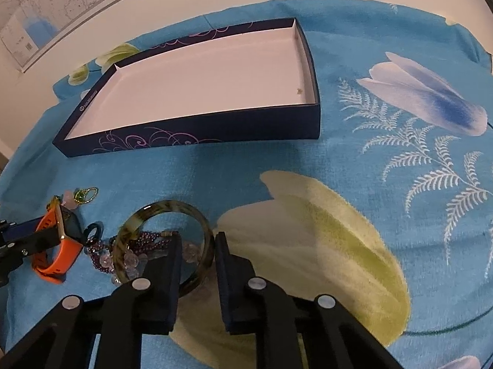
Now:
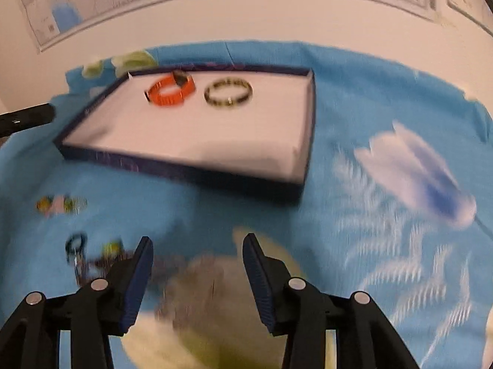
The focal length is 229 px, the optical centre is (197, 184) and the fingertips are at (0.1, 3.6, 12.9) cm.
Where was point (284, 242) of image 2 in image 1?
[315, 171]
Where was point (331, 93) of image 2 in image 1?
[318, 37]
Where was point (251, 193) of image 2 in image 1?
[267, 131]
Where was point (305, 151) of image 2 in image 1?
[311, 85]
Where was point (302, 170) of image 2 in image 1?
[314, 99]
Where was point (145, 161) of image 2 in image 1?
[152, 129]
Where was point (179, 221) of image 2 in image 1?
[198, 180]
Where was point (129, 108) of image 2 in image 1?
[123, 94]
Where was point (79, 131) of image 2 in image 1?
[78, 126]
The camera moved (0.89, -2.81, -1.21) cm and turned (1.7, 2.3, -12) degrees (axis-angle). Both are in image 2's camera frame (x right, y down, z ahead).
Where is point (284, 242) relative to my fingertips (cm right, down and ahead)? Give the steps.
Match in image 1: (315, 171)
Lens distortion: large, but it has little effect on this depth
Without the rotation = (315, 171) rotated by (-1.7, -2.3, 12) degrees = (303, 201)
Disparity in y = 201 − 242 = -41 px
Pixels from centre = 201 − 184 = 17 px
Depth = (focal length × move down − pixels from centre × move ahead) ÷ disparity = (229 × (-2.81) − 17 × (-1.21)) ÷ (-41) = (-643.49 − (-20.57)) ÷ (-41) = -622.92 ÷ (-41) = 15.2 cm
Right of the camera ≈ 6.3 cm
Down from the camera ≈ 4.1 cm
From the fingertips = (right, down, depth) − fingertips = (6.3, 4.1, 15.2) − (0.1, 3.6, 12.9) = (6.2, 0.5, 2.3) cm
Between the fingers? no
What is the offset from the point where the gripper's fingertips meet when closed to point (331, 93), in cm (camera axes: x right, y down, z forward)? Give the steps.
Match in image 1: (318, 37)
Lens distortion: too large to triangulate
Depth ≈ 24.0 cm
Right of the camera ≈ 17.2 cm
Down from the camera ≈ -11.7 cm
From the fingertips = (right, down, depth) − fingertips = (17.2, -11.7, 24.0) − (0.1, 3.6, 12.9) = (17.1, -15.3, 11.1) cm
Between the fingers? no
